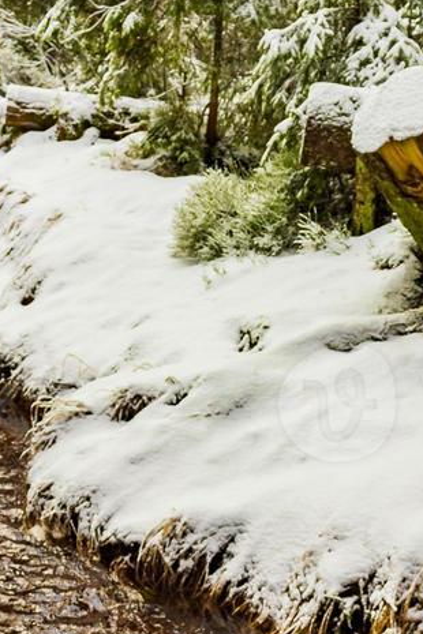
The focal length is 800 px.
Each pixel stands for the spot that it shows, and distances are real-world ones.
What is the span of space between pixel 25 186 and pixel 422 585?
8.18 m

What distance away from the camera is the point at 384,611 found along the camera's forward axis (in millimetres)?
3742

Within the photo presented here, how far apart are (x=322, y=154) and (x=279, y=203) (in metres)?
1.20

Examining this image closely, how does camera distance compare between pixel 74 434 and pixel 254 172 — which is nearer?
pixel 74 434

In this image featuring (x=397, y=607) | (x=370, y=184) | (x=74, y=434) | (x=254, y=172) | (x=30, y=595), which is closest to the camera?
(x=397, y=607)

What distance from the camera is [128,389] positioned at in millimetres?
5828

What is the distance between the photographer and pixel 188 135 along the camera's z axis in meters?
10.3

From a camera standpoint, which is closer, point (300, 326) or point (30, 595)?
point (30, 595)

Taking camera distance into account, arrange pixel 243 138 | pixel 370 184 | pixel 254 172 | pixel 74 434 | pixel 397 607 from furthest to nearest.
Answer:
pixel 243 138, pixel 254 172, pixel 370 184, pixel 74 434, pixel 397 607

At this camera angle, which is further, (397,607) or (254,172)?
(254,172)

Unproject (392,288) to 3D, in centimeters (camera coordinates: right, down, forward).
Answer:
(134, -20, 600)

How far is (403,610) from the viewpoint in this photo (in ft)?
12.3

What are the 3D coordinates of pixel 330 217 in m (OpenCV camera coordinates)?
(1.11, -0.91, 7.63)

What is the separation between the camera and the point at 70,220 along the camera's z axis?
9164 millimetres

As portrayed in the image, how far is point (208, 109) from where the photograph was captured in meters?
10.7

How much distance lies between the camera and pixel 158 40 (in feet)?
34.4

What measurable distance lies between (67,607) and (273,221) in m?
4.39

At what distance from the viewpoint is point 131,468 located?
5.15 m

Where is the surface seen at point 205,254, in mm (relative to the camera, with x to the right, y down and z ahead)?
(-59, -578, 7773)

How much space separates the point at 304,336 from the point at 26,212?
5169 millimetres

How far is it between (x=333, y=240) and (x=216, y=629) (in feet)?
12.8

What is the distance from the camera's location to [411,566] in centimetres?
382

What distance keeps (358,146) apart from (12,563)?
3321 millimetres
